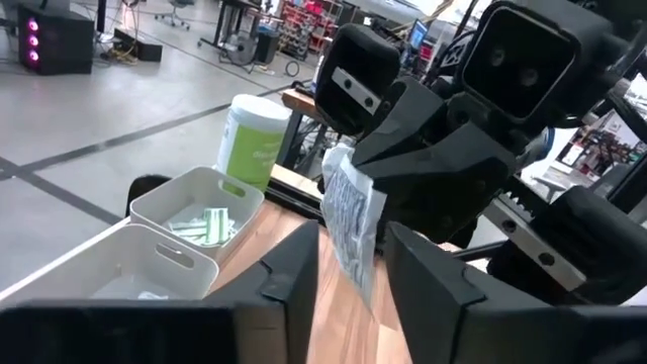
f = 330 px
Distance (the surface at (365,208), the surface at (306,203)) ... 65.5 centimeters
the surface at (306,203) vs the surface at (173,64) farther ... The surface at (173,64)
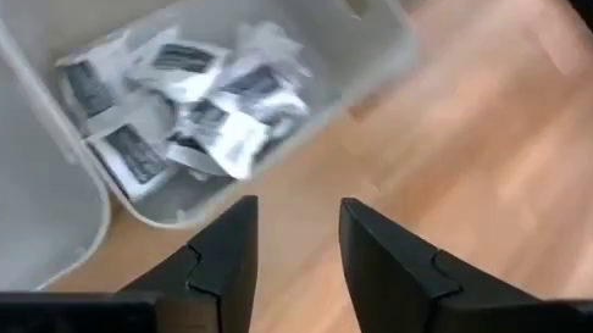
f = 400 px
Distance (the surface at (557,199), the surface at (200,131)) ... 33.8 centimeters
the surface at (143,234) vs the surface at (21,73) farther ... The surface at (143,234)
